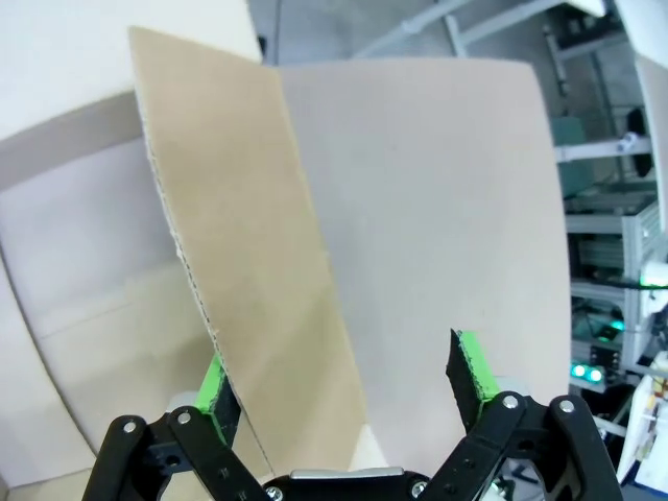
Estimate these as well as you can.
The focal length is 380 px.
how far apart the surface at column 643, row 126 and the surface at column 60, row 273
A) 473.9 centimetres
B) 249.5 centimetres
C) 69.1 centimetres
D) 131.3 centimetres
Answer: B) 249.5 centimetres
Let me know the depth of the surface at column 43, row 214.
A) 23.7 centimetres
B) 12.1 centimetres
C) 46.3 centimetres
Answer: A) 23.7 centimetres
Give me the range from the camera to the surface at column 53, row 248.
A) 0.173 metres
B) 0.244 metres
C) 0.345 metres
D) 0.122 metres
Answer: B) 0.244 metres
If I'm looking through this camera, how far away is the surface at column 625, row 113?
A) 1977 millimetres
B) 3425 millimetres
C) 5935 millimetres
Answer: A) 1977 millimetres
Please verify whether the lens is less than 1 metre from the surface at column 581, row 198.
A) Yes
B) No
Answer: B) No
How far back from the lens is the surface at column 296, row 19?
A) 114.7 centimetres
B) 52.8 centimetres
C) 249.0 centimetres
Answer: A) 114.7 centimetres
